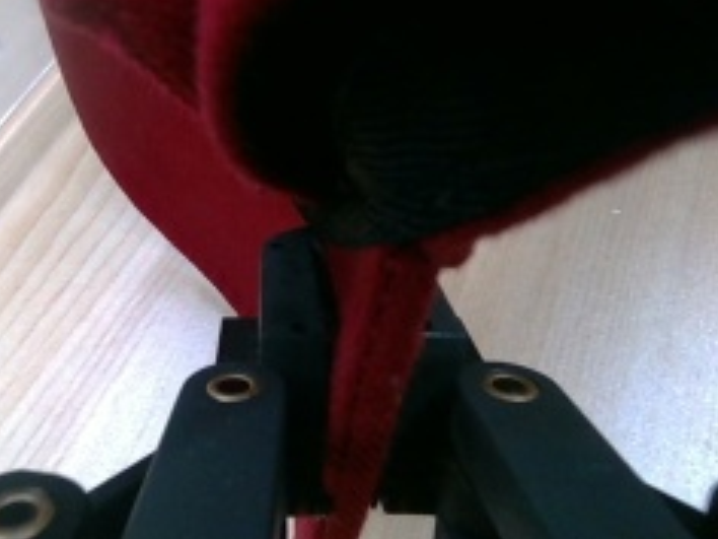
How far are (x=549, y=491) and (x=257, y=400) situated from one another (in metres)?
0.030

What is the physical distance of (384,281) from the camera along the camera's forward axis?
0.233 feet

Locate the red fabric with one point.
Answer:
(232, 28)

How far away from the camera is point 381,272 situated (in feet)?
0.233

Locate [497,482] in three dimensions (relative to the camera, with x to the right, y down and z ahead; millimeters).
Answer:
(13, 21, 69)

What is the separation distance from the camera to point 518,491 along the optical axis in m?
0.064

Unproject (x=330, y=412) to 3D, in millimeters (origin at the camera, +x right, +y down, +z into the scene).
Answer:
(-4, 18, 83)

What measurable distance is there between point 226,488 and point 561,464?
0.032 metres

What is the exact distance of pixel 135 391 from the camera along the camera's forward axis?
0.827 ft

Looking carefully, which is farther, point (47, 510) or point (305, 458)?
point (305, 458)

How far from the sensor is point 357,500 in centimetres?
8.5

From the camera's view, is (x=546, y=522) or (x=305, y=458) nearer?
(x=546, y=522)

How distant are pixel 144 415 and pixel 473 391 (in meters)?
0.196

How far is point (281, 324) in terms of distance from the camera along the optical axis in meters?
0.084

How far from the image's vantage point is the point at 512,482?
2.55 inches

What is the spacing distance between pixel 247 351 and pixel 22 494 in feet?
0.126

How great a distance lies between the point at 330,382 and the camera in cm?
8.3

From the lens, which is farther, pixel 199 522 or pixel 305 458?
pixel 305 458
